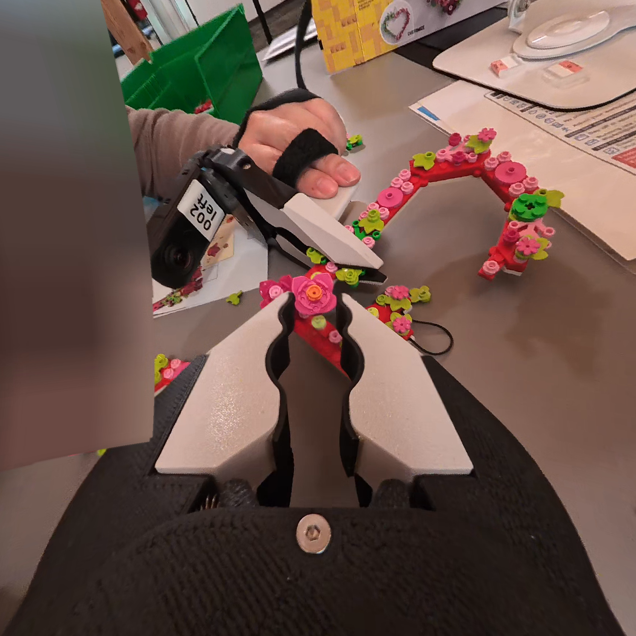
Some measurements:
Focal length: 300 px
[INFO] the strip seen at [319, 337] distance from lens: 15.9 centimetres
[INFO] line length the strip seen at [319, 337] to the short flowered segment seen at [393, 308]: 5.2 centimetres
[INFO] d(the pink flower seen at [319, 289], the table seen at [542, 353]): 11.7 centimetres
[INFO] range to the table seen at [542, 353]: 15.2 centimetres
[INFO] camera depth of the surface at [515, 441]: 6.9 centimetres
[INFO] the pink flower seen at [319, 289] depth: 14.1 centimetres
